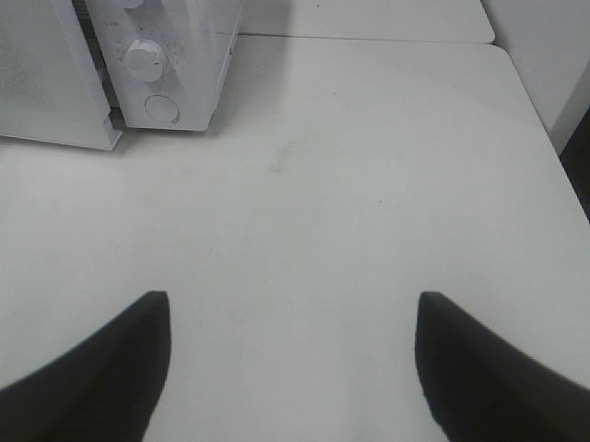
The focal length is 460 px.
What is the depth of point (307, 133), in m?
0.55
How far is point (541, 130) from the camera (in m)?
0.56
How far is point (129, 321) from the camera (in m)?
0.10
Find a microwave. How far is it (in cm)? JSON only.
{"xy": [87, 64], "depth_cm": 45.7}
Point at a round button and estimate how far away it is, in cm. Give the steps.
Position in the image: (162, 110)
Edge pixels: (146, 108), (178, 108)
Size in pixels = 178 - 146 = 32 px
Actual size ≈ 3.6 cm
Depth = focal length × actual size / size in pixels = 460 × 3.6 / 32 = 51.8 cm
